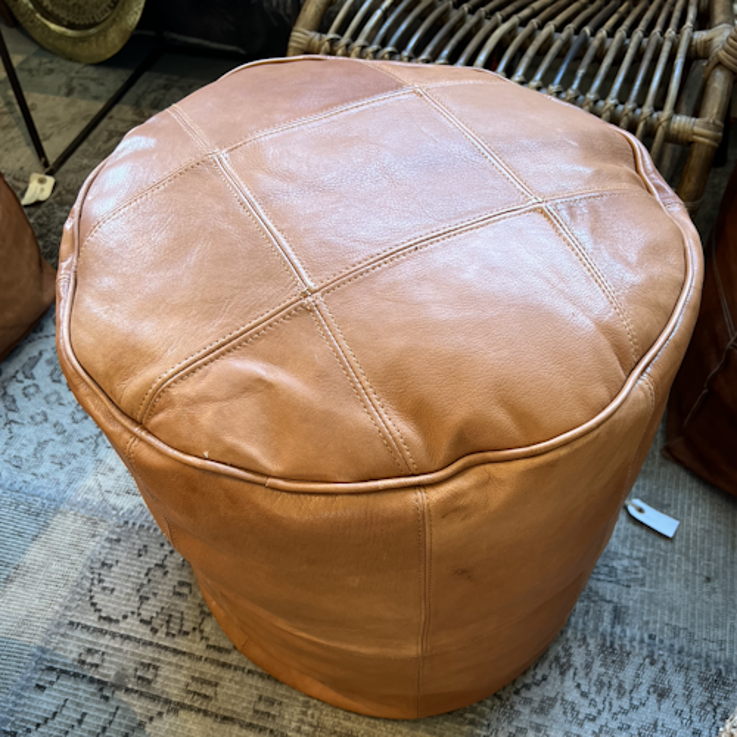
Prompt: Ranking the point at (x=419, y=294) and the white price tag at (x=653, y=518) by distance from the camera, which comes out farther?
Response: white price tag at (x=653, y=518)

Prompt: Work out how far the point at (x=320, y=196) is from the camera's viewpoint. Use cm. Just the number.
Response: 68.4

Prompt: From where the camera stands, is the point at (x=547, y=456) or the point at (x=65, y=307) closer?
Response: point at (x=547, y=456)

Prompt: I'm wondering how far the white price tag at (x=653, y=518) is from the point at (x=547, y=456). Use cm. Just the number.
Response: 36.8

